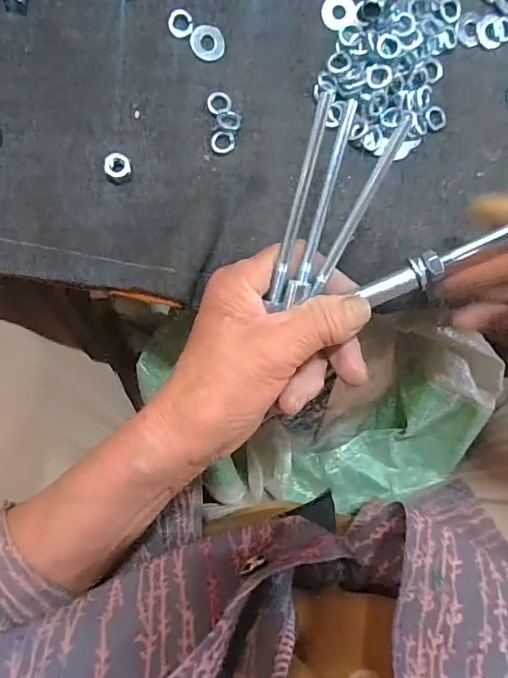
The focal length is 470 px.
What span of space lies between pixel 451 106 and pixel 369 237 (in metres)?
0.093

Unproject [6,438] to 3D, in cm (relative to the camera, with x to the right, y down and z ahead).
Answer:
(-15.9, 6.4, 29.4)

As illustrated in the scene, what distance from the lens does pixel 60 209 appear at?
23.9 cm

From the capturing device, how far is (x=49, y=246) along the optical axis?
9.45 inches

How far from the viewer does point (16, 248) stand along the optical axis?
0.238m

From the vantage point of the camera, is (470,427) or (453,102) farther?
(470,427)

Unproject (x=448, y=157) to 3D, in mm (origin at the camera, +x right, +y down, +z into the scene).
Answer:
(115, -108, 285)

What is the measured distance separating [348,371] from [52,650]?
0.565ft

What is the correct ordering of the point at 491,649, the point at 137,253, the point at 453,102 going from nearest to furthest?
the point at 491,649 → the point at 137,253 → the point at 453,102

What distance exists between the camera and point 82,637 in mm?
179

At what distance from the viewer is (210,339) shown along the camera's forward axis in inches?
8.45

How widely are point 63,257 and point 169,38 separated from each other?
132 mm

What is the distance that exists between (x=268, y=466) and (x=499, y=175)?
0.939ft

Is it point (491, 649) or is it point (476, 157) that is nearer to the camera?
point (491, 649)

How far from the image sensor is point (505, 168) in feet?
0.944

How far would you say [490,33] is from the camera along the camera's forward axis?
281 millimetres

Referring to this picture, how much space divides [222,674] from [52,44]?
0.308 m

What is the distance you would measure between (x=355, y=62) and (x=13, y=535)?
12.19 inches

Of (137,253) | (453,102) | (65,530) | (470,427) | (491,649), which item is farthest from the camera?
(470,427)

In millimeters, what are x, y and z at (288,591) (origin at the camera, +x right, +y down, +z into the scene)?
(15, 110, 207)

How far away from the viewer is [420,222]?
0.921 ft

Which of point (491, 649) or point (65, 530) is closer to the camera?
point (491, 649)

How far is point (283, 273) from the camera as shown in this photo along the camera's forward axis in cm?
23.0
